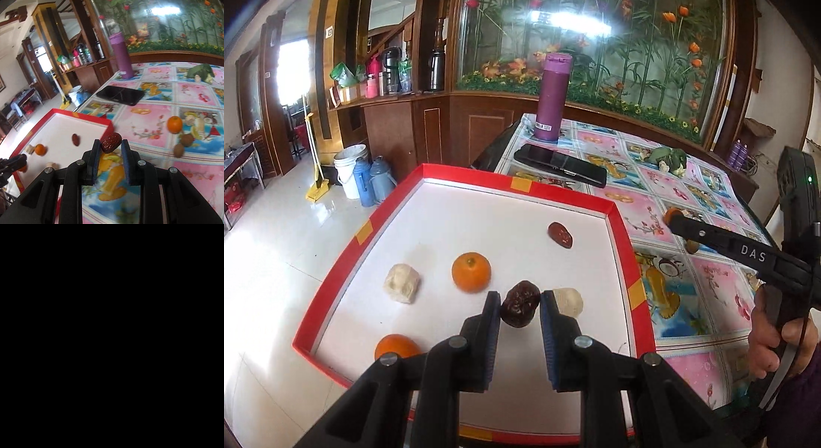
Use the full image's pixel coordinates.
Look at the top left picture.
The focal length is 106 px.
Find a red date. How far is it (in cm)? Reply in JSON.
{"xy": [111, 142], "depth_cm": 11.8}
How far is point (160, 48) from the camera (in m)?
0.960
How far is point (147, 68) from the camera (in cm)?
48.0
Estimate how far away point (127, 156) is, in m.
0.088
